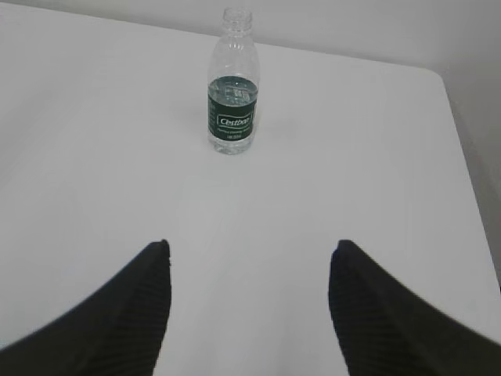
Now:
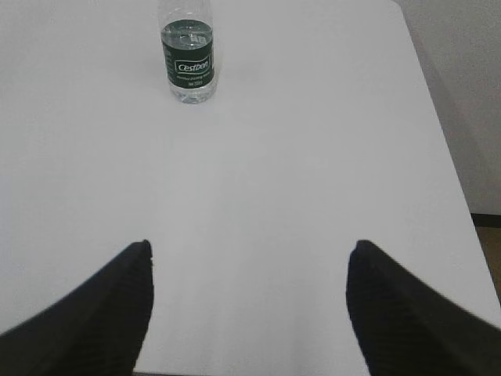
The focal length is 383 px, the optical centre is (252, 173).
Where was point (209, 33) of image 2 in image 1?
[254, 93]
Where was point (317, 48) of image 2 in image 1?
[356, 112]
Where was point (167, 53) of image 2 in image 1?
[212, 106]
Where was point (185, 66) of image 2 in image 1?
[227, 121]
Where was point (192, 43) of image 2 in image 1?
[236, 97]
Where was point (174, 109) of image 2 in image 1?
[210, 158]
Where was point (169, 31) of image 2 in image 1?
[216, 86]
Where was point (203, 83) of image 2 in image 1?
[242, 137]
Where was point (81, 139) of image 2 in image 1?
[117, 178]
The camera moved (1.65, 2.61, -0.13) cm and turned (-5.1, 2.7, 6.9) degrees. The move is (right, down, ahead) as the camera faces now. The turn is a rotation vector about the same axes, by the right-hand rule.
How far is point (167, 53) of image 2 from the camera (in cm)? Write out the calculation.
Match in image 1: (212, 106)
Lens distortion: small
Corrected for the turn = (212, 106) rotated by (5.1, -2.7, -6.9) degrees = (183, 76)
Disparity in y = 76 - 53 = 23 px
Pixels from centre = 76 - 173 = -97 px
Depth = (focal length · move down - pixels from centre · move ahead) / disparity = (383 · 2.61 - (-97) · (-0.13)) / 23 = (999.63 - 12.61) / 23 = 987.02 / 23 = 42.9 cm
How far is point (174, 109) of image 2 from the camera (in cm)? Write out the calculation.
Match in image 1: (210, 158)
Lens distortion: small
Corrected for the turn = (210, 158) rotated by (5.1, -2.7, -6.9) degrees = (188, 130)
Disparity in y = 130 - 109 = 21 px
Pixels from centre = 130 - 173 = -43 px
Depth = (focal length · move down - pixels from centre · move ahead) / disparity = (383 · 2.61 - (-43) · (-0.13)) / 21 = (999.63 - 5.59) / 21 = 994.04 / 21 = 47.3 cm
